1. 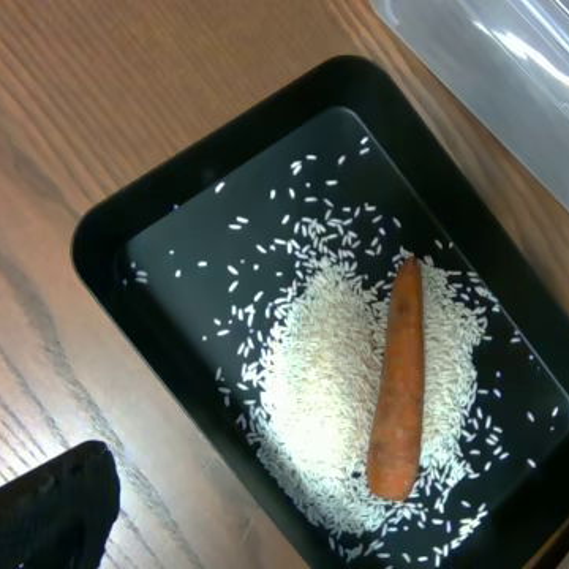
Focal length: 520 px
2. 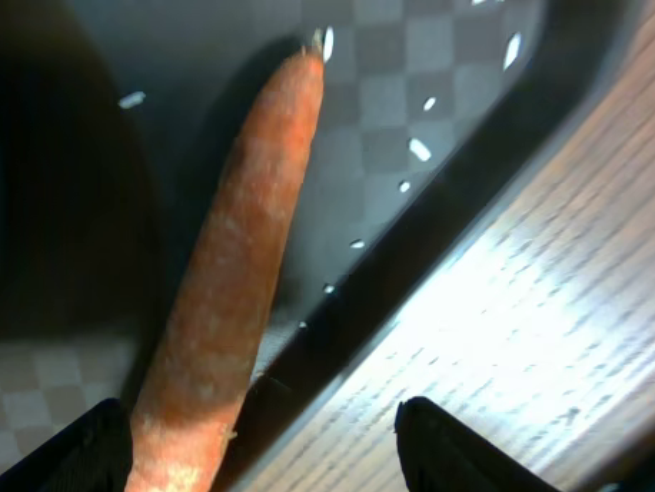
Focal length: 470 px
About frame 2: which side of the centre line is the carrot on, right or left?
Left.
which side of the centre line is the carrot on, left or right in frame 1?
Right.
